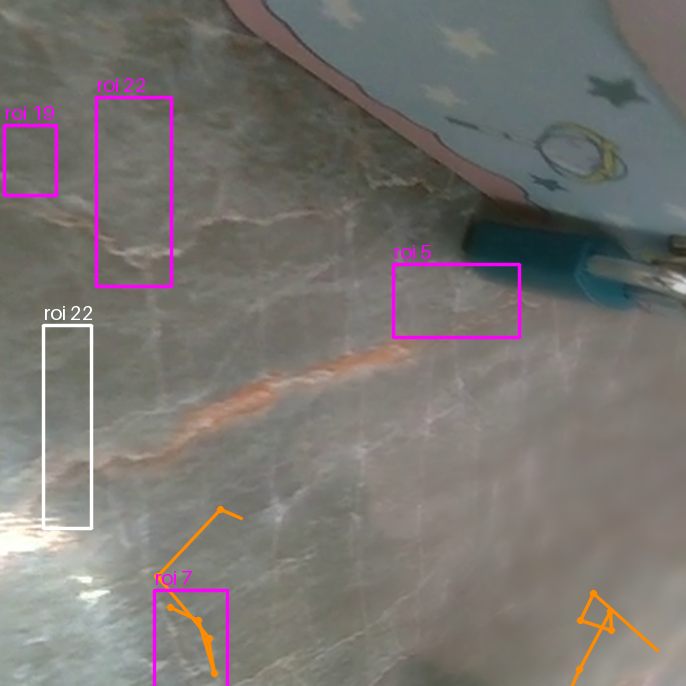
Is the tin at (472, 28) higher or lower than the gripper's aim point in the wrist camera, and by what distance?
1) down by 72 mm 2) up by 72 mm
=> 2) up by 72 mm
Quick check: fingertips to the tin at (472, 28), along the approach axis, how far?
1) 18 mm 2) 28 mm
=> 1) 18 mm
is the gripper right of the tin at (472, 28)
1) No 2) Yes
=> 1) No
